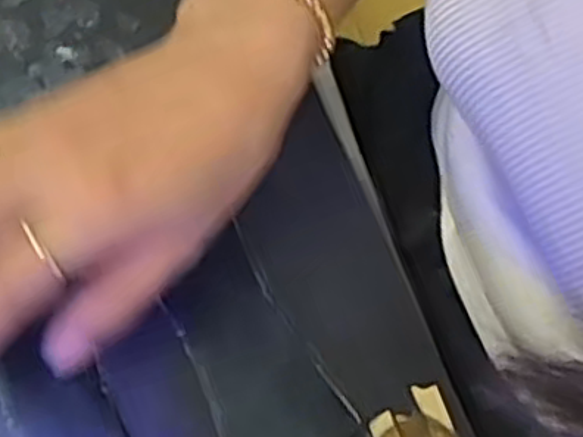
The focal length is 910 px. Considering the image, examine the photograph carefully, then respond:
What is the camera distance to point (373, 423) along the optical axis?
0.371 metres

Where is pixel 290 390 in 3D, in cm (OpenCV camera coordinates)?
(-0.1, 6.9, 36.7)

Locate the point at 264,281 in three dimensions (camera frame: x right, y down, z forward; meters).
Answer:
(-0.012, 0.026, 0.373)

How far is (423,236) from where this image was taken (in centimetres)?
43.2

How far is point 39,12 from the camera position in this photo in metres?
0.389

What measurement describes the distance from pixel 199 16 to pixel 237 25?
1.5 centimetres

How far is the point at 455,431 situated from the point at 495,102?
5.73 inches

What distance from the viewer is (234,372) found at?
36.4 centimetres

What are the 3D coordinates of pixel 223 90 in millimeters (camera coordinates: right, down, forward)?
(-23, -42, 298)

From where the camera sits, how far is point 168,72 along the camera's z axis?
0.978 ft

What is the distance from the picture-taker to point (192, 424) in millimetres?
355

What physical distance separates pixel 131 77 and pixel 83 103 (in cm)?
1.9

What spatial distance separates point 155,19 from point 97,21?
0.025 metres

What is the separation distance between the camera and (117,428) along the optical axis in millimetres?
346

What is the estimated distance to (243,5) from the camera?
12.41 inches

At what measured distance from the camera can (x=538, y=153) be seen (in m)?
0.283
